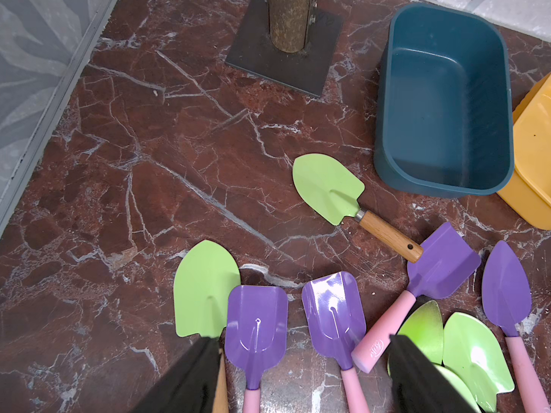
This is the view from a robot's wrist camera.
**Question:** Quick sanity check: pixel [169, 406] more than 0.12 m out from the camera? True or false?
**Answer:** False

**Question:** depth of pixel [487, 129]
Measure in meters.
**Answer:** Roughly 0.319 m

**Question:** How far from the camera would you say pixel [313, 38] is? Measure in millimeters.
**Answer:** Roughly 384 mm

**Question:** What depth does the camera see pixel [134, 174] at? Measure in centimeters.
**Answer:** Roughly 34.1 cm

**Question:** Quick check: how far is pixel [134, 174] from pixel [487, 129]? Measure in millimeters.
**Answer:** Roughly 469 mm

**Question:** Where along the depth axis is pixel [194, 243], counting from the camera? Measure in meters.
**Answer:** Roughly 0.324 m

